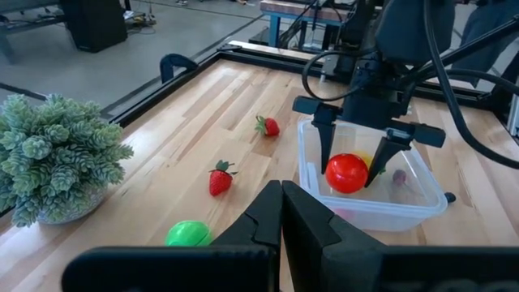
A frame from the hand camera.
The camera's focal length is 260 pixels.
measured depth of the red tomato - 34.9 cm
measured fingertip distance to the strawberry at pixel (220, 179) - 26.5 cm
the red tomato left-right relation to gripper - right
